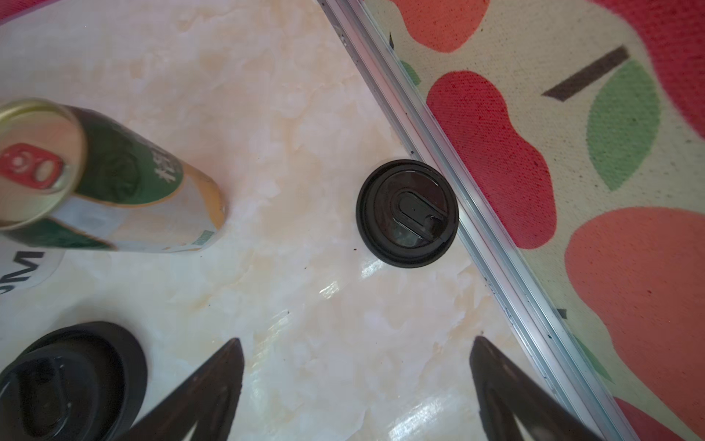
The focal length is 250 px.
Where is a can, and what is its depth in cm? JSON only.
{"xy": [96, 190], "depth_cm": 10.9}
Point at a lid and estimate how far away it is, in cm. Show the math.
Position in the image: (407, 204)
Endpoints: (356, 220), (457, 207)
Apparent span = sqrt((457 - 356)^2 + (220 - 207)^2) = 102 px
Actual span ≈ 8.4 cm
Depth = focal length * actual span / apparent span = 250 * 8.4 / 102 = 20.6 cm
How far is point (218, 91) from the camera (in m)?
0.239
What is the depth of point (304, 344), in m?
0.200
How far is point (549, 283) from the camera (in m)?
0.242
